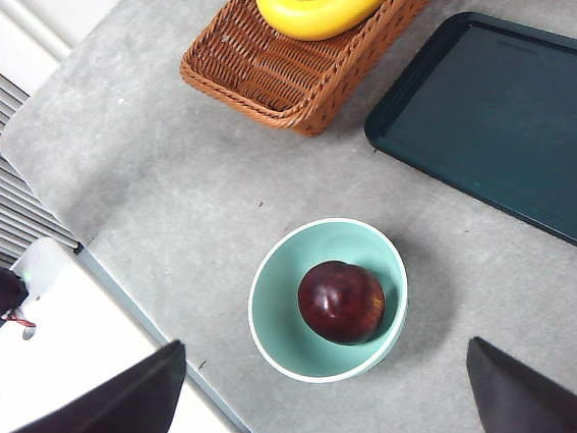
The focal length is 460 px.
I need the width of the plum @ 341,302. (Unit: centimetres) Around 6.3 centimetres
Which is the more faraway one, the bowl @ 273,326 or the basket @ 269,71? The basket
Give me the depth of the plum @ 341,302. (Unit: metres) Around 0.313 metres
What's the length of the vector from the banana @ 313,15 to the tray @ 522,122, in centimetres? Around 22.8 centimetres
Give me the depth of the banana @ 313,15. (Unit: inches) Around 18.0 inches
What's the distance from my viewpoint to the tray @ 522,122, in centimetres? Around 37.8 centimetres
